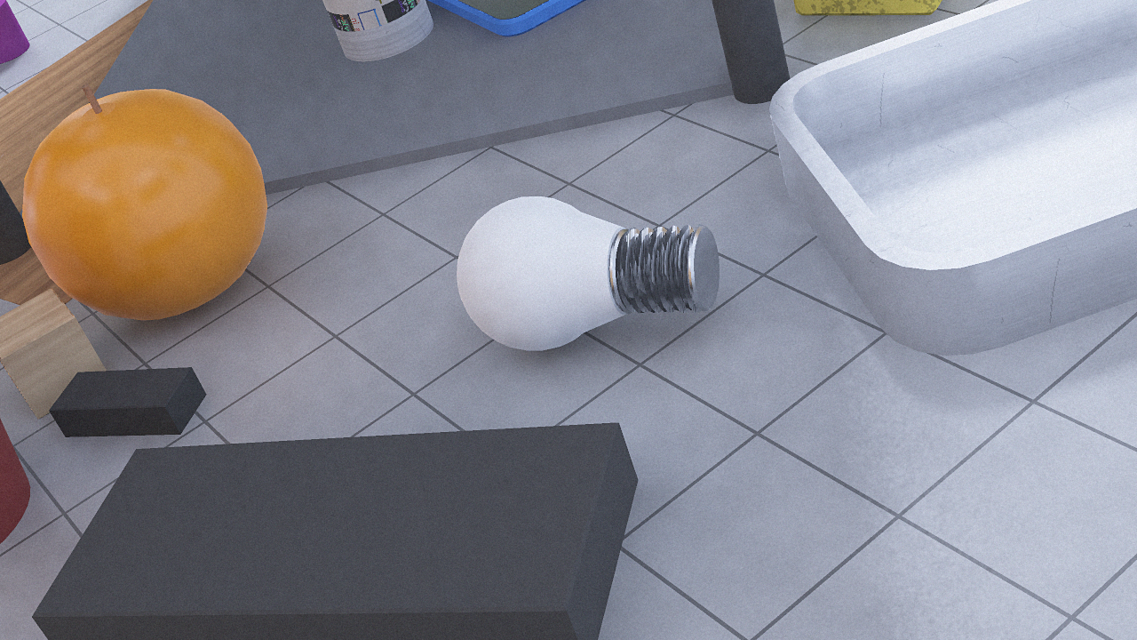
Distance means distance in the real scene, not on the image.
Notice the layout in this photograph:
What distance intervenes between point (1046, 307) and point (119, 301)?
0.300 m

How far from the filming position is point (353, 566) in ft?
1.226

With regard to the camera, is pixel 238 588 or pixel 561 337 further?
pixel 561 337

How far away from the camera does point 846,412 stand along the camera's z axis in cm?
40.3

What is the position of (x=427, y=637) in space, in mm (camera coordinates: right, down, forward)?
(-34, 77, 361)

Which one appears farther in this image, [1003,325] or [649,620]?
[1003,325]

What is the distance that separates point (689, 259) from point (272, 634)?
153 millimetres

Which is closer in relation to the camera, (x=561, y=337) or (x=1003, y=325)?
(x=1003, y=325)

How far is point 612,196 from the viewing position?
0.523 metres

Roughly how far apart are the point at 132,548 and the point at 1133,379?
26.8 centimetres

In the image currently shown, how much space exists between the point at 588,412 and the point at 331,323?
0.384 feet

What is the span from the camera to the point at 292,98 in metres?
0.646

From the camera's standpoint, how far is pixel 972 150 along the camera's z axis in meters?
0.480

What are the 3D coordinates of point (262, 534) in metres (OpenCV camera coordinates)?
(-0.081, 0.057, 0.393)

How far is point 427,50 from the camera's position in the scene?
648 millimetres

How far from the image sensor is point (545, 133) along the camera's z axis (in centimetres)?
57.0

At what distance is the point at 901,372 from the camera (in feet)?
1.345
